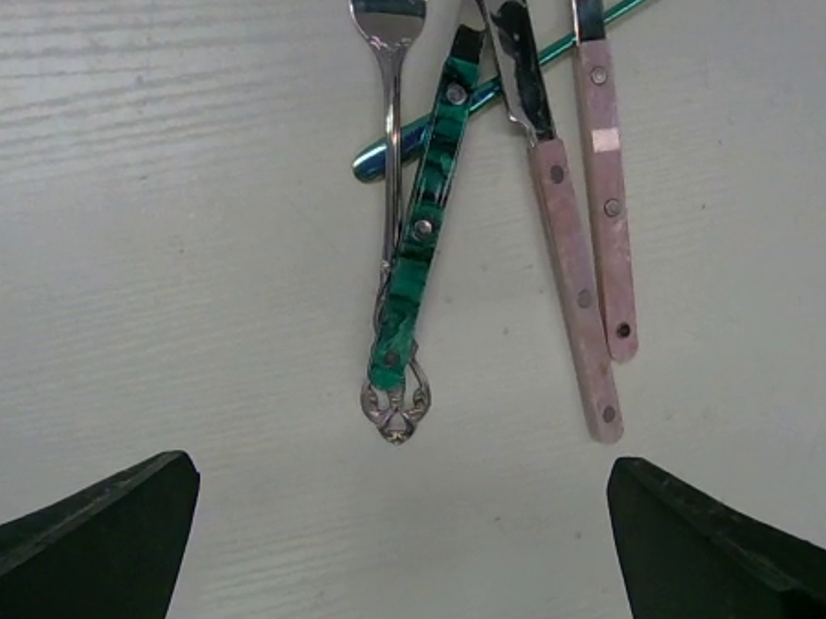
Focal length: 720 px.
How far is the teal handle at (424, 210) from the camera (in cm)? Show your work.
Physical size ~ 12.6 cm
Edge pixels: (381, 390), (468, 29)
Size in pixels = sqrt((468 - 381)**2 + (390 - 29)**2) = 371 px
Distance from the camera = focal length * physical size / size in pixels = 720 * 12.6 / 371 = 24.5 cm
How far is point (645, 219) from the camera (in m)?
0.273
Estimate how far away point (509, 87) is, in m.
0.247
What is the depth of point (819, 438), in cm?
30.4
